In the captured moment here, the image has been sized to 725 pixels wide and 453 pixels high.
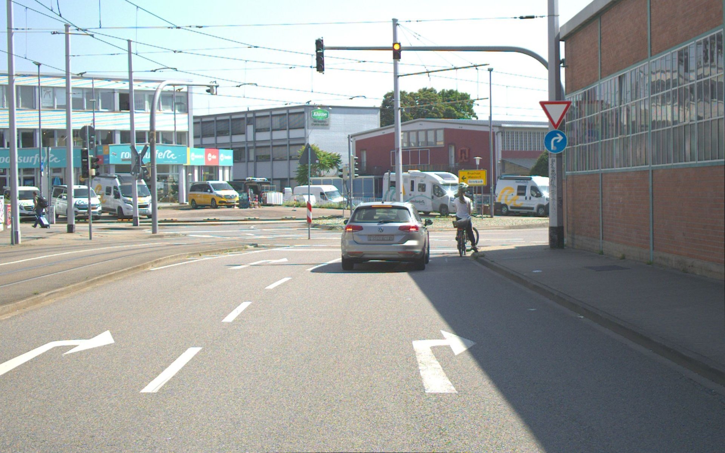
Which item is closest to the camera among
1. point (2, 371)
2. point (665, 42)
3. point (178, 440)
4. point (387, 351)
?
point (178, 440)

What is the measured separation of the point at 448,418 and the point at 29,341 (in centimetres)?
651

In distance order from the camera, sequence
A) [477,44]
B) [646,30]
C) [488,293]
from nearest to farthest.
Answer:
[488,293] → [646,30] → [477,44]

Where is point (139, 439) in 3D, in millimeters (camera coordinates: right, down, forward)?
(-1423, 1392, 8327)

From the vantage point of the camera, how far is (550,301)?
1918cm

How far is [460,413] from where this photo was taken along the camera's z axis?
9395mm

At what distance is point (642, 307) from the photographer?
16644 mm

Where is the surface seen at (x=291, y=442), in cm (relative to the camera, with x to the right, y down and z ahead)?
(-43, 138, 812)

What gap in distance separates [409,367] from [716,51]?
34.3 feet

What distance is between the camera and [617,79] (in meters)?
28.2

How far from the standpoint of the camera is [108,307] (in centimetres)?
1836

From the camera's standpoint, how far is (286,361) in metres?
12.2

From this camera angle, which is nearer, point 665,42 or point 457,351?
point 457,351

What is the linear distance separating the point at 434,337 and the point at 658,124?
454 inches

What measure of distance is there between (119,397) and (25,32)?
35.6 m

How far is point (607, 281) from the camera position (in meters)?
21.1

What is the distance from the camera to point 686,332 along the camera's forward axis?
1366cm

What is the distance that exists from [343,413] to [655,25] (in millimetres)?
17002

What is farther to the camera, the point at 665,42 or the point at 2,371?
the point at 665,42

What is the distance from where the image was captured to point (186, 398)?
9.95 metres

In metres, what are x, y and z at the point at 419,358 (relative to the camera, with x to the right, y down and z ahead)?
(0.57, 1.31, 12.41)

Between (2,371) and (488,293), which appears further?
(488,293)

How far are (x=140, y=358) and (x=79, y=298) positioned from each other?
25.6 ft
